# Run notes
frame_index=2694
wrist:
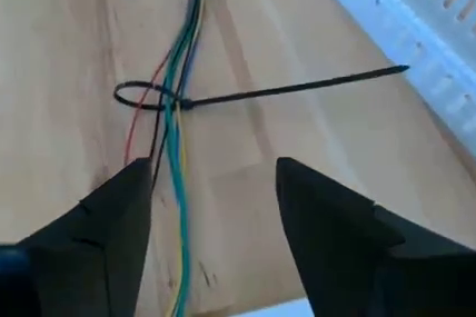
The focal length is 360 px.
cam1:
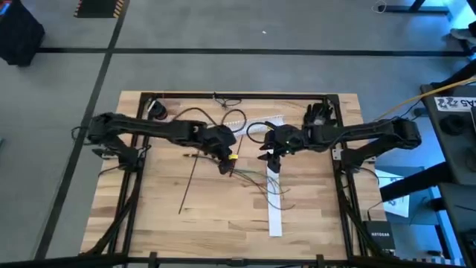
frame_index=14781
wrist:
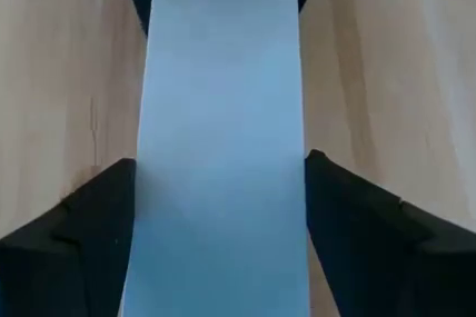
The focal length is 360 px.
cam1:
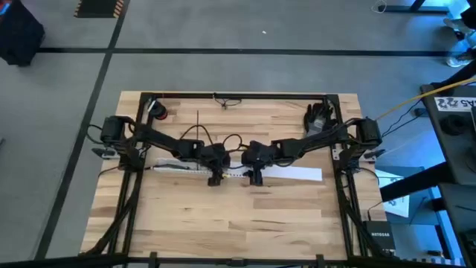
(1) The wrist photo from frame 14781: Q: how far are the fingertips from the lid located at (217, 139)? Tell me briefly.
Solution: About 1.5 centimeters from the lid located at (217, 139).
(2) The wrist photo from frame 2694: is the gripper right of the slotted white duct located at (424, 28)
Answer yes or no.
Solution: no
